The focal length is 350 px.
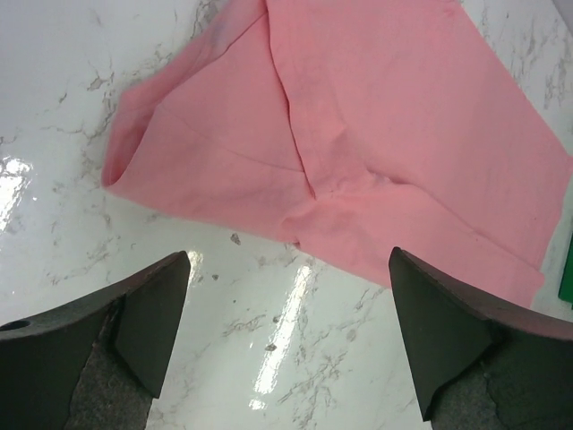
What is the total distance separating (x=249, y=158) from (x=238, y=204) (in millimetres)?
38

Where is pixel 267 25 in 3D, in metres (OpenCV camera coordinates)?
(-0.019, -0.151, 0.277)

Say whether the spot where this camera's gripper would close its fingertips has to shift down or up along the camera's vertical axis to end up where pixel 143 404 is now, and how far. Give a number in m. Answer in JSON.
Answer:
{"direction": "down", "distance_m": 0.038}

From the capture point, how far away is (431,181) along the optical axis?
0.40 metres

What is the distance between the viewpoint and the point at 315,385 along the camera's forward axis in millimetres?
336

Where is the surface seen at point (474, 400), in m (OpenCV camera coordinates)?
(0.043, 0.043, 0.081)

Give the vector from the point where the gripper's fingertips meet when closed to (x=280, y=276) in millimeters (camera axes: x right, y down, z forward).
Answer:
(-8, 33, 155)

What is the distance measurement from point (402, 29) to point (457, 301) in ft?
1.13

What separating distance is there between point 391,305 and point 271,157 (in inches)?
8.42

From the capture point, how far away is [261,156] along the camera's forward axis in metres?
0.28

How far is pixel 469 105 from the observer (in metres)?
0.42

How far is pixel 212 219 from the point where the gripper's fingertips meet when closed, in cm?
13.3

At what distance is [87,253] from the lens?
0.744 ft

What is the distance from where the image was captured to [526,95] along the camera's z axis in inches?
19.29

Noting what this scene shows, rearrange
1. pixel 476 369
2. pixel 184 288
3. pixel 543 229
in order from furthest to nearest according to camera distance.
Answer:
pixel 543 229
pixel 184 288
pixel 476 369

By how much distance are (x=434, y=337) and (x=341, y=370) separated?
276 mm

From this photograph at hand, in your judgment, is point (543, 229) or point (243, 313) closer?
point (243, 313)

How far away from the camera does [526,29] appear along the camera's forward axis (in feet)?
1.56

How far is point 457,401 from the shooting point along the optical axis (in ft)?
0.29

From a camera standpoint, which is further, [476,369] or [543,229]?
[543,229]

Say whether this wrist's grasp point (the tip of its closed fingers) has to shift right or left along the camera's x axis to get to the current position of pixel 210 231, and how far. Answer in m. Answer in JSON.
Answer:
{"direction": "left", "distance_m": 0.060}

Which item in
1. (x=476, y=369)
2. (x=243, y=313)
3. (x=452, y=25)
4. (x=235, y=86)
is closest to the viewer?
(x=476, y=369)

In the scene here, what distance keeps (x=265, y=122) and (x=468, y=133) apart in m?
0.28

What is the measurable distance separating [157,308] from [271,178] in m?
0.19

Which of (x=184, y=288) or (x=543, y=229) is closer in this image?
(x=184, y=288)

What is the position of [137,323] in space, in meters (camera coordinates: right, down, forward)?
(-0.044, 0.031, 0.100)

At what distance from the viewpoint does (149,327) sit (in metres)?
0.11
